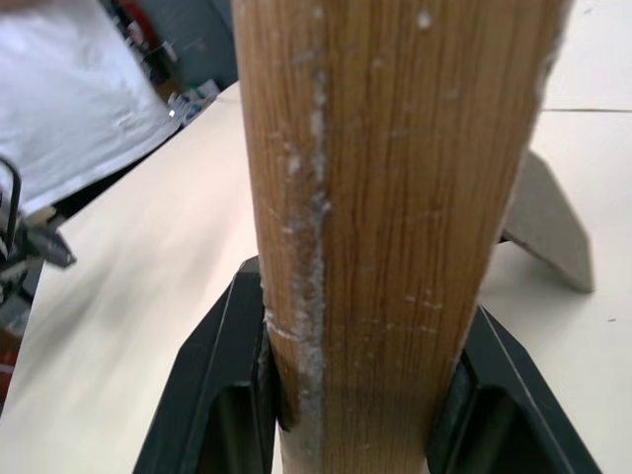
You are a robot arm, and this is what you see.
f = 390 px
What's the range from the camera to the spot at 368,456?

The estimated depth of the spot at 368,456 from the camera is 0.067 m.

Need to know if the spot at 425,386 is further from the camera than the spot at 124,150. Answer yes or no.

No

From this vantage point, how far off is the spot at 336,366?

From the viewpoint of this photo, the spot at 336,366 is 0.057 m away.

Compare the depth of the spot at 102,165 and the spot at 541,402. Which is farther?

For the spot at 102,165 versus the spot at 541,402, the deeper object is the spot at 102,165.

